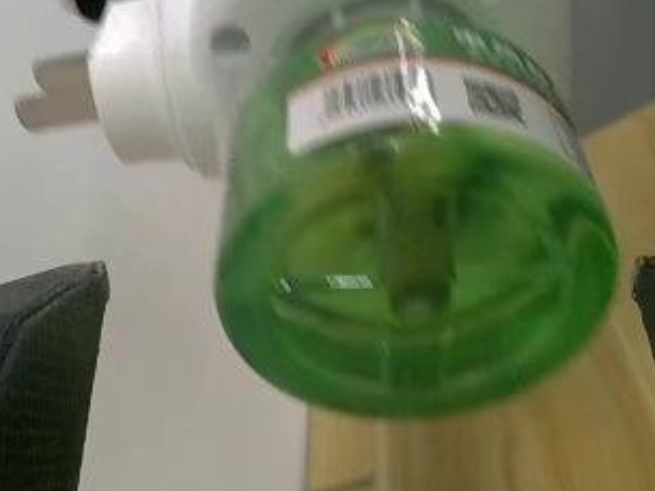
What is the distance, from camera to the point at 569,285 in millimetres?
101

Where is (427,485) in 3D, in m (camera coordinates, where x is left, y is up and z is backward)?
(-0.050, -0.121, -0.434)

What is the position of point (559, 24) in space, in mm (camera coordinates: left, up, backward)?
(-32, 31, -119)

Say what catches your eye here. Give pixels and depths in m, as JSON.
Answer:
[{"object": "bottle", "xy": [416, 222], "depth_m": 0.095}]

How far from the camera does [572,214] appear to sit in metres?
0.095

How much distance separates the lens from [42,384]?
0.079 m

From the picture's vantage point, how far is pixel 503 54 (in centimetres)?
10.1

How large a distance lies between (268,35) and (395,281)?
39 mm

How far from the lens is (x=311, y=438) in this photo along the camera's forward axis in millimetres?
511

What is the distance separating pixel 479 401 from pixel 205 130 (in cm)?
5.6

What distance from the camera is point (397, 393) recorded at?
0.354 ft

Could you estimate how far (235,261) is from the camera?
95 millimetres

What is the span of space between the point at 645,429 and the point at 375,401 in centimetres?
31.6

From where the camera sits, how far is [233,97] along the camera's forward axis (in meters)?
0.120
